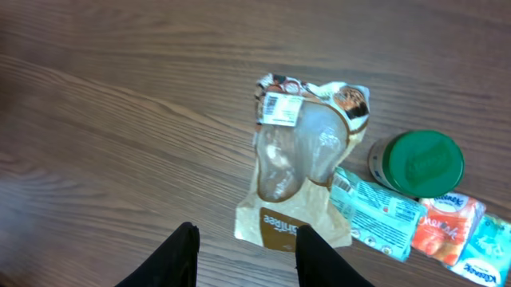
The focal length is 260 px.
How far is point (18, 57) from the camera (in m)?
0.444
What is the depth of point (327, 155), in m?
0.278
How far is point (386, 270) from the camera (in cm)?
32.1
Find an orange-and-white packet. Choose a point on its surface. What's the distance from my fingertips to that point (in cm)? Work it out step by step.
Where the fingertips would meet: pixel (252, 237), depth ≈ 9.5 cm
Orange-and-white packet: pixel (448, 226), depth ≈ 27.7 cm
Forward = object depth − fingertip depth = 27.7 − 9.5 = 18.2 cm
Right of the fingertips ≈ 21.1 cm
Down from the fingertips ≈ 5.6 cm
Straight-line distance = √(forward² + right² + down²) = √(18.2² + 21.1² + 5.6²) = 28.4 cm
